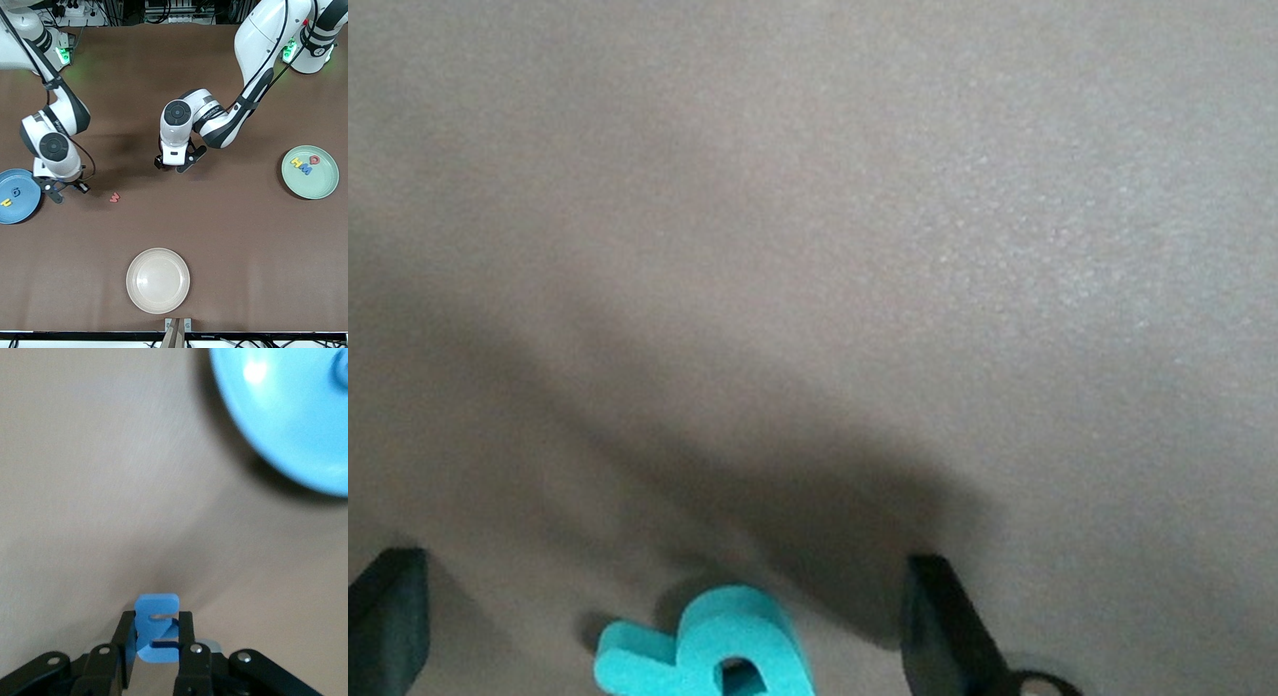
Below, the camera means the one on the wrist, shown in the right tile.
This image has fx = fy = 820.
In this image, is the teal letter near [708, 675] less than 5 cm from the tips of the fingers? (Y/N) Y
